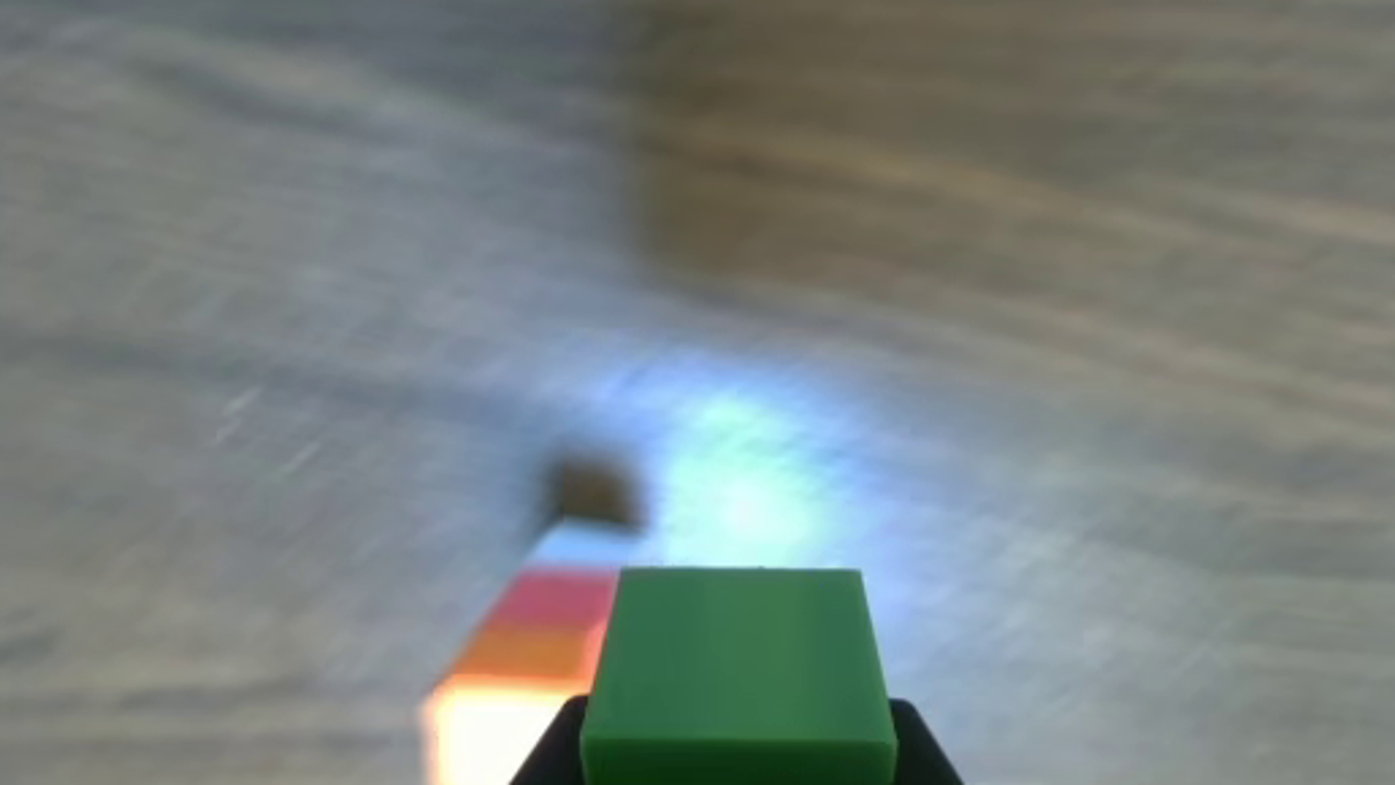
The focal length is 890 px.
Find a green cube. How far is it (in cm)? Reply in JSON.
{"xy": [740, 724], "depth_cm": 7.8}
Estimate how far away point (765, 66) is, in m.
0.197
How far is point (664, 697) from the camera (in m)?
0.080
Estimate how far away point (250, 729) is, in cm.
25.8
